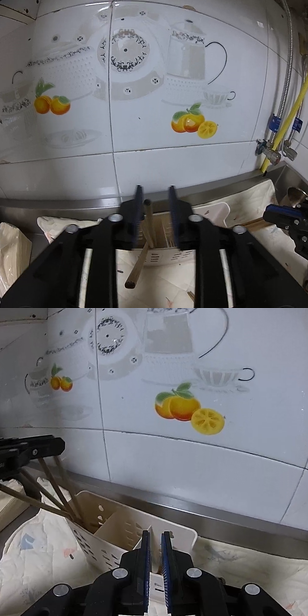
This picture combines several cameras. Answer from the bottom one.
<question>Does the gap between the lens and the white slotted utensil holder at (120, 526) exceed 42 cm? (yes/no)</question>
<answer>No</answer>
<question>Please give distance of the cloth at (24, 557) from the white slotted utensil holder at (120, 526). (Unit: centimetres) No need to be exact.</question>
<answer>~26 cm</answer>
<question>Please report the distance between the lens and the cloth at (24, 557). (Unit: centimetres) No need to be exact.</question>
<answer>~31 cm</answer>
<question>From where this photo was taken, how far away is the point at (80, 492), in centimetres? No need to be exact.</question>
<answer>~29 cm</answer>
